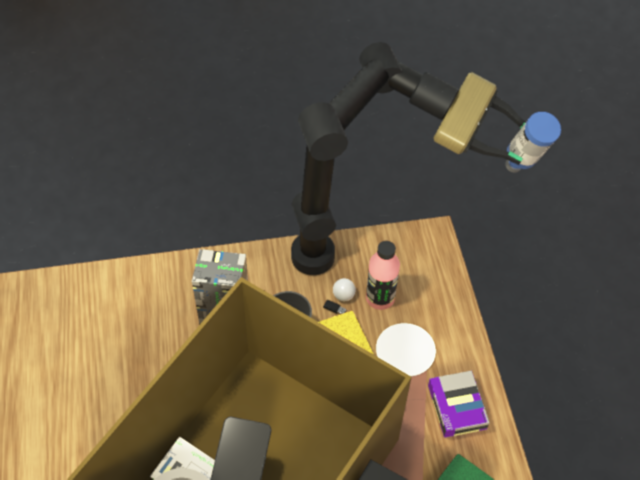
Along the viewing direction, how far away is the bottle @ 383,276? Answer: 155 centimeters
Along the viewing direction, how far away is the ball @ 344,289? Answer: 162 centimeters
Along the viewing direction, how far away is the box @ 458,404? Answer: 150 centimeters
